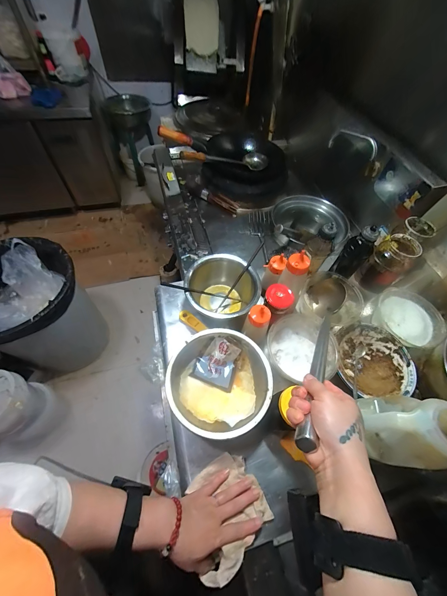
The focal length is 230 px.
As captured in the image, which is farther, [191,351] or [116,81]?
[116,81]

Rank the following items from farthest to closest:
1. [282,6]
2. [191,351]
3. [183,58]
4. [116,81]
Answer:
1. [116,81]
2. [183,58]
3. [282,6]
4. [191,351]

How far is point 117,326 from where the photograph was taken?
155.2cm

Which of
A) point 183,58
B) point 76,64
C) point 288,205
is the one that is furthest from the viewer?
point 76,64

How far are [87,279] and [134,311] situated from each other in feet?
1.320

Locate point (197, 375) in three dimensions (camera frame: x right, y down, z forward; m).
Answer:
(-0.061, 0.182, 0.548)

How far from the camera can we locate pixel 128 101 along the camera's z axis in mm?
1973

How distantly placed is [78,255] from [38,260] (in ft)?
2.767

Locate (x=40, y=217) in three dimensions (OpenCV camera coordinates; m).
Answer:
(-1.530, -0.675, 1.939)

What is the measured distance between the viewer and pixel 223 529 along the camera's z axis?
1.292 ft

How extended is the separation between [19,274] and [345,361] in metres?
1.350

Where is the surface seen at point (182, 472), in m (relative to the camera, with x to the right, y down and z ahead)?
(-0.082, 0.353, 0.469)

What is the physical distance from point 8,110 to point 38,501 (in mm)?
2168

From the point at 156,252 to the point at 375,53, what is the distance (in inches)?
68.21

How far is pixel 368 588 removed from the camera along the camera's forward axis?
0.545 feet

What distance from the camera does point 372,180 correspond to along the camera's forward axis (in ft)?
2.728

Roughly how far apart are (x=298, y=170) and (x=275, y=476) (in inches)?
52.44

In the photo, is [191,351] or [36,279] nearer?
[191,351]

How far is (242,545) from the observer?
1.281 ft

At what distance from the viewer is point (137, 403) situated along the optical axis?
4.239 feet

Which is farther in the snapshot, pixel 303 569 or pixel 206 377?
pixel 206 377

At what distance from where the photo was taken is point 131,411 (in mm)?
1271

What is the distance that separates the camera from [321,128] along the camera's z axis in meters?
1.189
